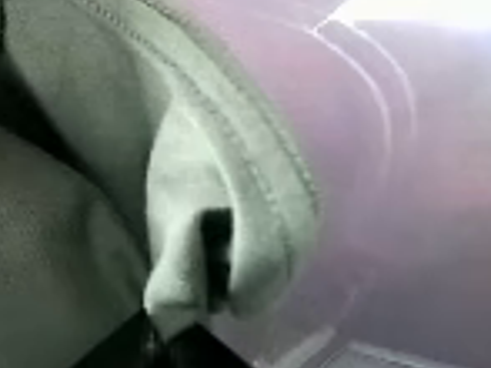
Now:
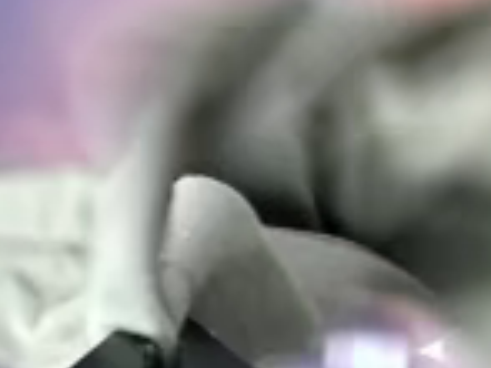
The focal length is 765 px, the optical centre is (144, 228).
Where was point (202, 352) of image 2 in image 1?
on the gripper
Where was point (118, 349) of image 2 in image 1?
on the gripper
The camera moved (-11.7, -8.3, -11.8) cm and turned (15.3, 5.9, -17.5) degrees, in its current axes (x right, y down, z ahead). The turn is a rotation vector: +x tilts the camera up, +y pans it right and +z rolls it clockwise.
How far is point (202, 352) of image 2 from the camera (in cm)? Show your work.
Match in image 1: it moves with the camera, so can't triangulate
Estimated depth ~ 13.9 cm
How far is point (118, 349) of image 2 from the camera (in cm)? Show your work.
Match in image 1: it moves with the camera, so can't triangulate
Estimated depth ~ 14.0 cm
